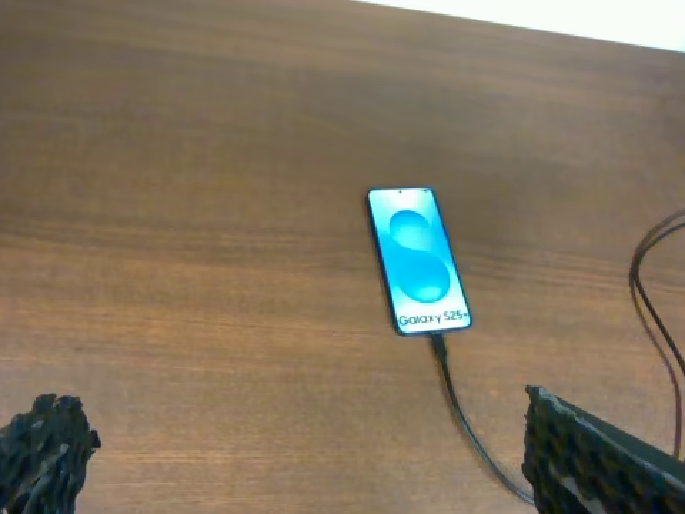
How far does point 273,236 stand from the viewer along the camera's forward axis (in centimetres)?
44.9

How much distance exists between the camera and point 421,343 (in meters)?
0.433

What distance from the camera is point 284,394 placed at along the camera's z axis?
0.383m

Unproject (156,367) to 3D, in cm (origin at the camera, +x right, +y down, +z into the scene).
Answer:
(-15.3, 9.1, 36.9)

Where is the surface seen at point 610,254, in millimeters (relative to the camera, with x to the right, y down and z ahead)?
(295, -2, 531)

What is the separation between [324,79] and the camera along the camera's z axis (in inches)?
22.17

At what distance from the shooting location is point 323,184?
19.30 inches

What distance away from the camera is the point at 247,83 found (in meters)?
0.533

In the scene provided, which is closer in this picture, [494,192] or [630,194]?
[494,192]

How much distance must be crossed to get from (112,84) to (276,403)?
383 millimetres

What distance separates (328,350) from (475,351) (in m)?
0.140

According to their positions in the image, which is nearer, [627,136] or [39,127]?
[39,127]

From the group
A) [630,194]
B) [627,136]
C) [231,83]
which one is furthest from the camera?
[627,136]

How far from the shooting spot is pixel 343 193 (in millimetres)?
491

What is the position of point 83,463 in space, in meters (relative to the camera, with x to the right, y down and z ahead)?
(-0.053, 0.042, 0.091)

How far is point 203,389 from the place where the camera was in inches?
14.57

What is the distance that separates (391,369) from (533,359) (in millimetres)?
142

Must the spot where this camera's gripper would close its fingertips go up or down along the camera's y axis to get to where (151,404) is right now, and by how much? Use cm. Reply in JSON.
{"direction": "down", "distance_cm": 8.3}

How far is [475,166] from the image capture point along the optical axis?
0.550m

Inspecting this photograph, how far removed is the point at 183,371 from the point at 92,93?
1.053 feet

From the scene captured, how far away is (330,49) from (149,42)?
0.220 metres

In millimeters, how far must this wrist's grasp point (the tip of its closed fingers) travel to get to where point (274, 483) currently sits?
296

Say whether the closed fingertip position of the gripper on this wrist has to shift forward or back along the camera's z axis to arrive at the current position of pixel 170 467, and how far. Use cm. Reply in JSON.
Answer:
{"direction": "forward", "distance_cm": 24.4}

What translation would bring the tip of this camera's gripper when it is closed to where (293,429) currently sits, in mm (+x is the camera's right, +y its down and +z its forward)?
(-33, 105, 278)

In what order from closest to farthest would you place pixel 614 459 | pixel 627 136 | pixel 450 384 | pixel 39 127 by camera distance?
pixel 614 459 < pixel 450 384 < pixel 39 127 < pixel 627 136

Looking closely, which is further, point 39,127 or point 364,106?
point 364,106

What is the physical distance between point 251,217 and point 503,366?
0.277 metres
